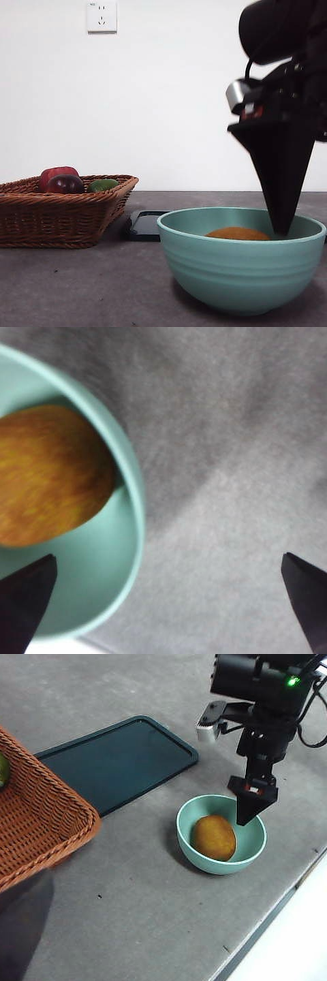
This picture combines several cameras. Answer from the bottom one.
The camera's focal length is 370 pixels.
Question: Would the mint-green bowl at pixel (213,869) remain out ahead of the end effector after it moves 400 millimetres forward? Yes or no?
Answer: No

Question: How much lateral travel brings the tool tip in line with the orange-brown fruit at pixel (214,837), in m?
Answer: Right 0.025 metres

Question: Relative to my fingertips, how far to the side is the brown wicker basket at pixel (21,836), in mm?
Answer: Left 217 millimetres

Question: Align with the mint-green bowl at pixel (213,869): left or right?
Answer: Right

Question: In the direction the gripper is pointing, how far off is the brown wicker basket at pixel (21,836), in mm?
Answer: Around 317 millimetres

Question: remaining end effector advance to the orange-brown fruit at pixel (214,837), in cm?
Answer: Around 32.8 centimetres

